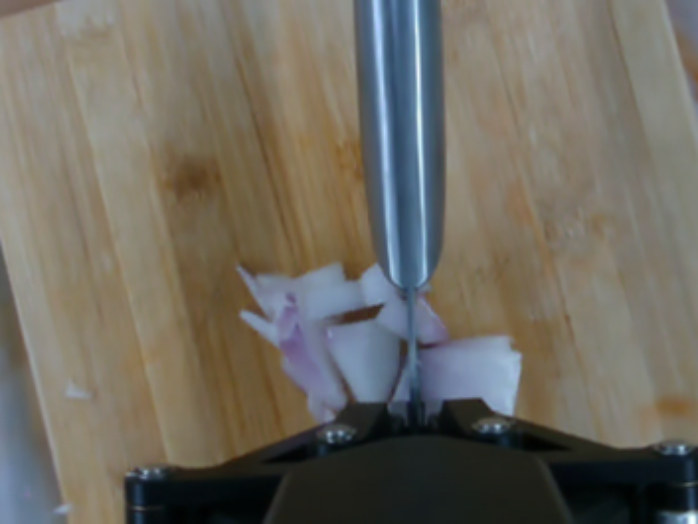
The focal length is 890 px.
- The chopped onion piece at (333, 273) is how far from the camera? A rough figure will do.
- 29cm.
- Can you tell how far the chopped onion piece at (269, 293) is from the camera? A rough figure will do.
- 30cm.
